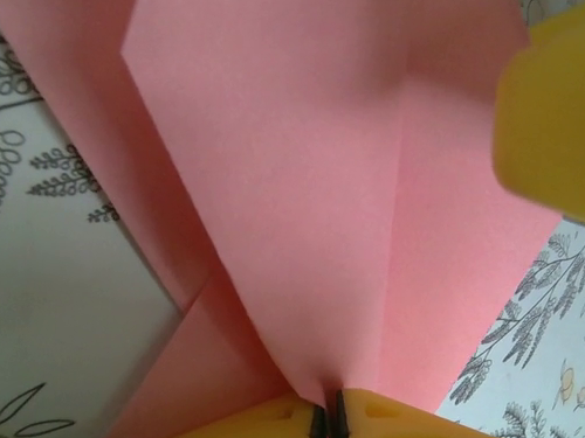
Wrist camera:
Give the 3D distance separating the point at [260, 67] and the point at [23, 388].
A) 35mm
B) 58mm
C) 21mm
B)
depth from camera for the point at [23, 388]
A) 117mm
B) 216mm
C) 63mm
C)
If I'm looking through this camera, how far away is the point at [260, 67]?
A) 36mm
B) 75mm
B)
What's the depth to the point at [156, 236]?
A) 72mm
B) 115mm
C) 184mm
A)
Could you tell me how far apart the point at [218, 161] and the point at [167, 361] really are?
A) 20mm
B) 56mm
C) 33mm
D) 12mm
C)
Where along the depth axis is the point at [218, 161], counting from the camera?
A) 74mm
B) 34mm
A)
